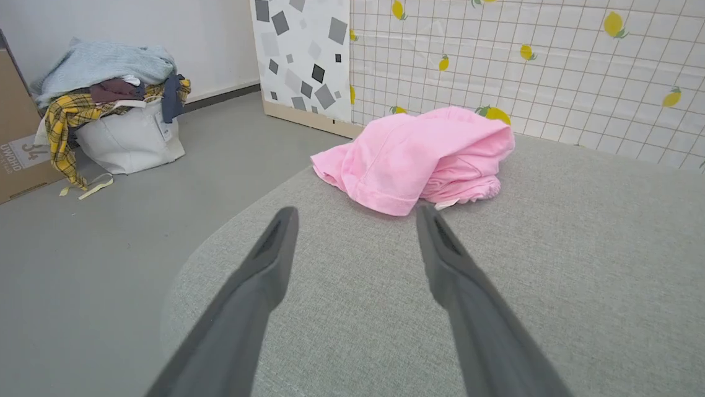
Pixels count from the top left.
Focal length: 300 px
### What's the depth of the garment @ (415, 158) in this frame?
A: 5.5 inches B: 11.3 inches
B

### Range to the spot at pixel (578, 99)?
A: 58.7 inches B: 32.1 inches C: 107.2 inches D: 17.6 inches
B

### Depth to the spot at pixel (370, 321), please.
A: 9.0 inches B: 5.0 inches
A

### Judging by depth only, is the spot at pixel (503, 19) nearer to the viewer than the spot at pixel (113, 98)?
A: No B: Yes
B

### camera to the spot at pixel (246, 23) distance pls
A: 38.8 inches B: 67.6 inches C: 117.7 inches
B

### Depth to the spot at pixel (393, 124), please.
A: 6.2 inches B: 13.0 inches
B

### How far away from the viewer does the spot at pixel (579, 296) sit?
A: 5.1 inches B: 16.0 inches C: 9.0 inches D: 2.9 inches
C

